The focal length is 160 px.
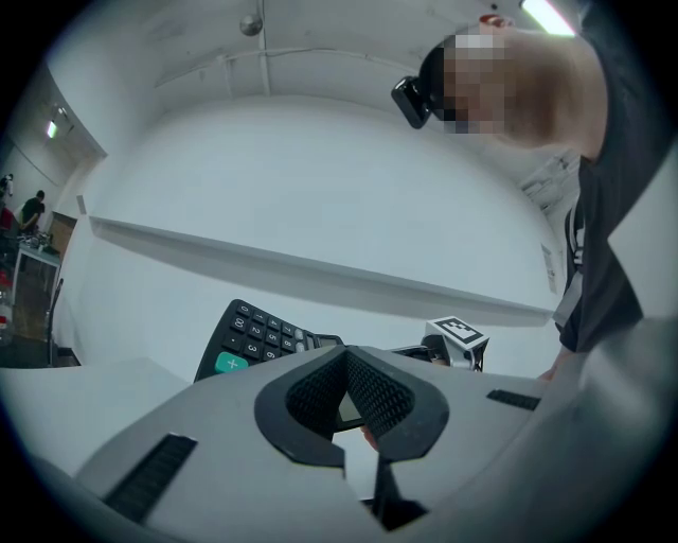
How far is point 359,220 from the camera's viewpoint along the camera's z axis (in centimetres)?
65.4

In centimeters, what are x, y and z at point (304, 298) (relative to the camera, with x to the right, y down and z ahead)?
(-15.0, 12.1, 65.9)

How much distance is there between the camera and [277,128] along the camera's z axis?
0.794 m

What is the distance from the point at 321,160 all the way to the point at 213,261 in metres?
0.744

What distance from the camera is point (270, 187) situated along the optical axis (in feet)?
2.143

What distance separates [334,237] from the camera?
621 millimetres

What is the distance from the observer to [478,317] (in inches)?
28.68

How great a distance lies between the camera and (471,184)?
0.874 meters

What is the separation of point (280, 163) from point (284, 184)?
156 millimetres

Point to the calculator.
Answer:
[254,333]

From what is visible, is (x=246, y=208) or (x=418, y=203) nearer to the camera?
(x=246, y=208)

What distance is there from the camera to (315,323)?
2.088ft

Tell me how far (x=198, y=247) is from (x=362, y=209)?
33.21 inches

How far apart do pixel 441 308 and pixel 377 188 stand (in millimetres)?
673

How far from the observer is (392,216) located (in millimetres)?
680

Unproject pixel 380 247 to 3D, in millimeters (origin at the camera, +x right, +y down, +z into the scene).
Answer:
(165, -90, 633)

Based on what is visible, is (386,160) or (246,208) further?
(386,160)
